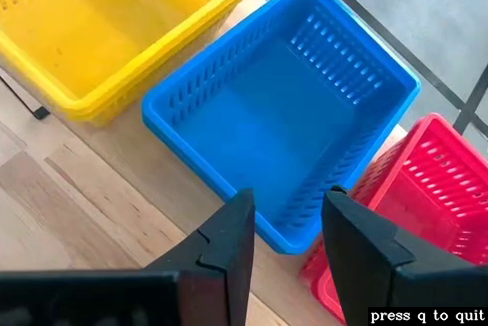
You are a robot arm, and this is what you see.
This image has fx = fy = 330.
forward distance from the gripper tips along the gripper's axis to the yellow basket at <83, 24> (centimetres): 16.1
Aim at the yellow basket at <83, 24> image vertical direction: up
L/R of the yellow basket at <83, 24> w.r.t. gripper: left
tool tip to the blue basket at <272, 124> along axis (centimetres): 14.6
